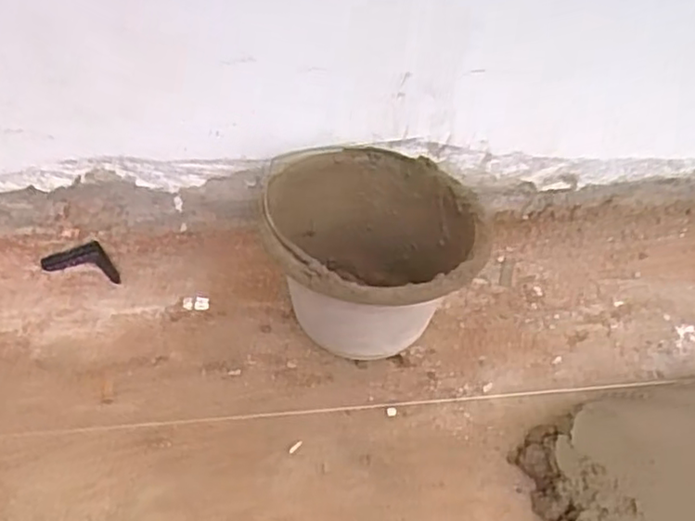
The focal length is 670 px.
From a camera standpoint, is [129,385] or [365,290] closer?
[365,290]

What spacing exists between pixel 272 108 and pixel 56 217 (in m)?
0.35

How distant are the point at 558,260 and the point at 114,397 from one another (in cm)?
65.5

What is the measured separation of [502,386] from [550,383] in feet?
0.21

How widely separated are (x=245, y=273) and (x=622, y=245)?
1.936 feet

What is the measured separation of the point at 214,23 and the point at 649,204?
2.447 feet

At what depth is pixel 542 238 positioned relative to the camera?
1057 mm

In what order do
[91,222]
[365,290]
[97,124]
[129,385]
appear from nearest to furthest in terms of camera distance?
1. [365,290]
2. [129,385]
3. [97,124]
4. [91,222]

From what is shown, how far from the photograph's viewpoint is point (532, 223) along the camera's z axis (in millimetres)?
1089

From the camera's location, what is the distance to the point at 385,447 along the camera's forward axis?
734mm

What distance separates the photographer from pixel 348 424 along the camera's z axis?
73.8 cm

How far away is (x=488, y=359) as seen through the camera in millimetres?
847

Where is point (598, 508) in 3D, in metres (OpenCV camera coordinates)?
(0.243, 0.239, 0.649)

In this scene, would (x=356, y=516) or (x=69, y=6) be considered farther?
(x=69, y=6)

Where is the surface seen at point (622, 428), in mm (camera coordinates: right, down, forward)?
(294, 180, 721)

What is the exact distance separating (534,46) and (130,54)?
521 millimetres

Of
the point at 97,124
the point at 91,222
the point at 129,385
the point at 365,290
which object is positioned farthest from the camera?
the point at 91,222

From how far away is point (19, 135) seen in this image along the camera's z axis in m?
0.85

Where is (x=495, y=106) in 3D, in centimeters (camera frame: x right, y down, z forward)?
(20.6, -21.4, 93.2)

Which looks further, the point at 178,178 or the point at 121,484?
the point at 178,178

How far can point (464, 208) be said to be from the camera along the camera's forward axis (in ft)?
2.65

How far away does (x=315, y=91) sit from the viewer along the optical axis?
0.91 m

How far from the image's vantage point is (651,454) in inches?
27.53
